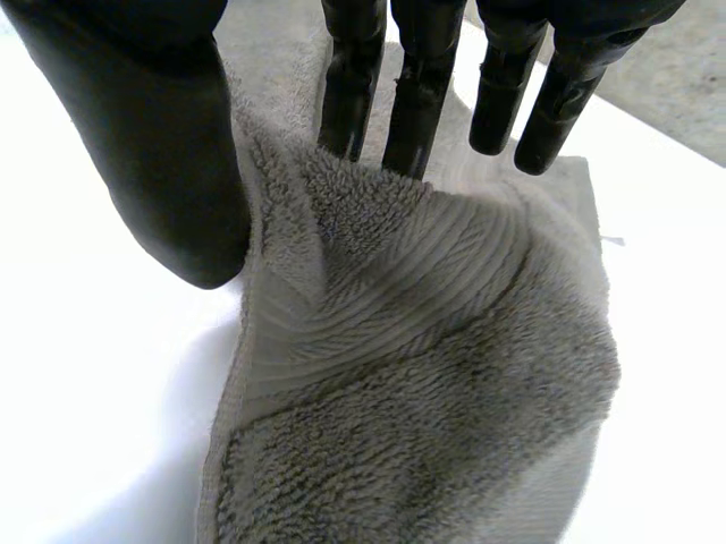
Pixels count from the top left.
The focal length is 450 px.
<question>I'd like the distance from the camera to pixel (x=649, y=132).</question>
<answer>Around 57 cm.</answer>
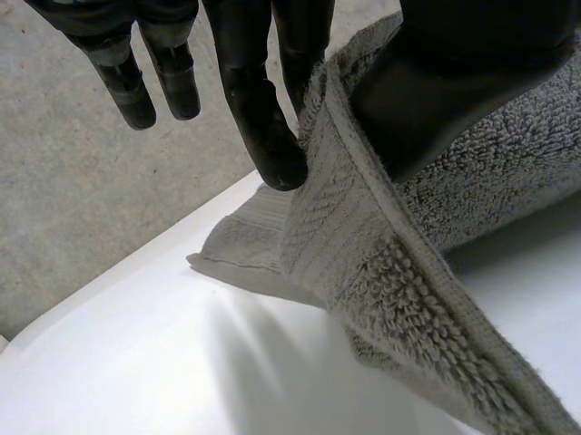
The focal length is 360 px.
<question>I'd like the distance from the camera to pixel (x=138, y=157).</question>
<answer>Around 63 cm.</answer>
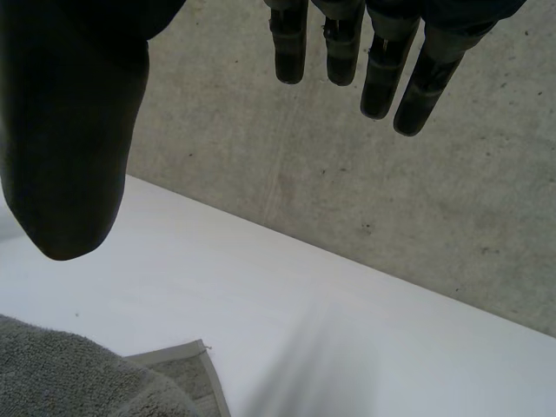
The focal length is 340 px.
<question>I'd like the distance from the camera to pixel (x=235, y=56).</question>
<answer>Around 70 cm.</answer>
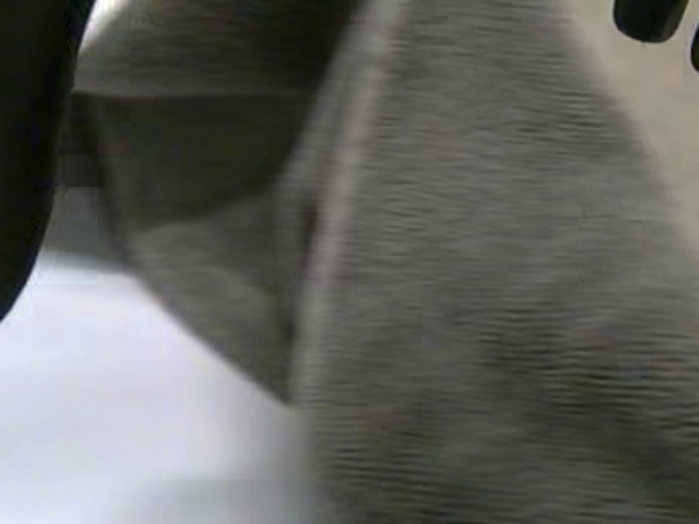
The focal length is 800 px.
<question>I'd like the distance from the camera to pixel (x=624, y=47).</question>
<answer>Around 87 cm.</answer>
